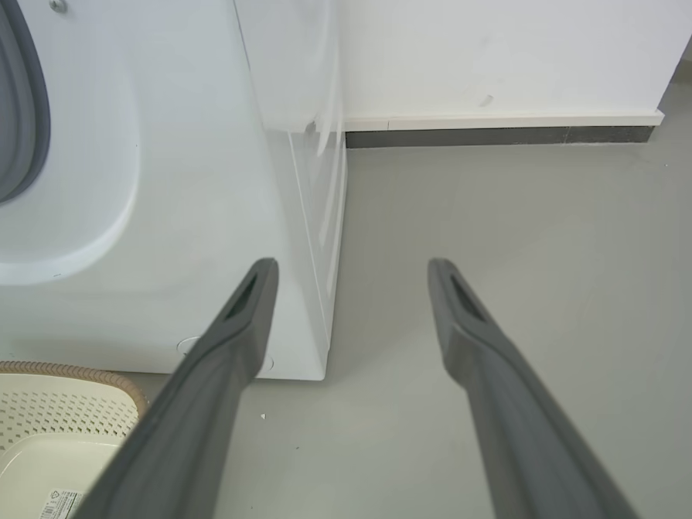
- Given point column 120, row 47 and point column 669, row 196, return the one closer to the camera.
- Point column 120, row 47.
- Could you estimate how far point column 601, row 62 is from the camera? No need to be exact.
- ~71 cm.
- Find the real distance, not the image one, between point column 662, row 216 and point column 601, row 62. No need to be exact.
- ~32 cm.
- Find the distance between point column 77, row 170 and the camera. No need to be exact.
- ~28 cm.
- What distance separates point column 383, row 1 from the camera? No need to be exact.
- ~67 cm.
